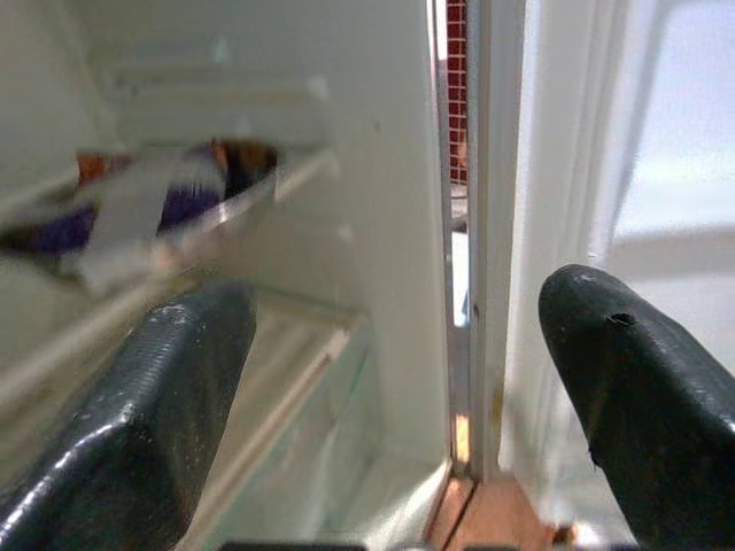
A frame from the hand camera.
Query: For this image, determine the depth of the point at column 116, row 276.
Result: The point at column 116, row 276 has a depth from the camera of 22.7 cm.
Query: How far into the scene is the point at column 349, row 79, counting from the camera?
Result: The point at column 349, row 79 is at a depth of 35.2 cm.
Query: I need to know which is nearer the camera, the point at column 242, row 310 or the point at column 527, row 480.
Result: Between the point at column 527, row 480 and the point at column 242, row 310, the nearer to the camera turns out to be the point at column 242, row 310.
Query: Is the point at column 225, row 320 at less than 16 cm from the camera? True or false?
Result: True
